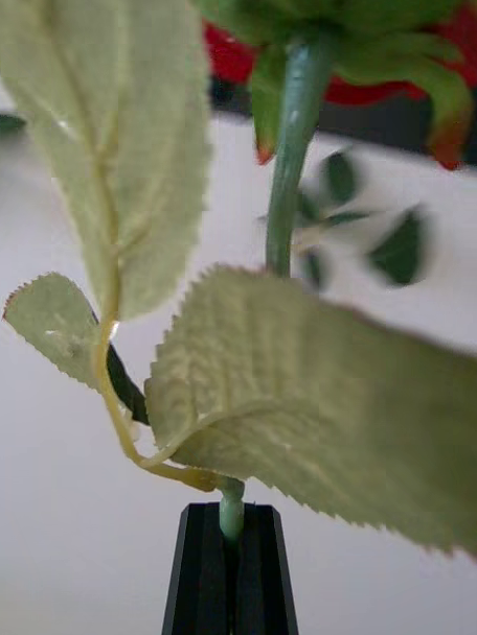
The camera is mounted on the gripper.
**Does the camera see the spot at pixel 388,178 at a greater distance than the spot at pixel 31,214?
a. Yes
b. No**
a. Yes

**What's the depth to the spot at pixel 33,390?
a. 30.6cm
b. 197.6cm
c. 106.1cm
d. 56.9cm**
a. 30.6cm

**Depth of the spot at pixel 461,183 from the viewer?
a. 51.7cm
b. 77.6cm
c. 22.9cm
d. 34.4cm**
a. 51.7cm

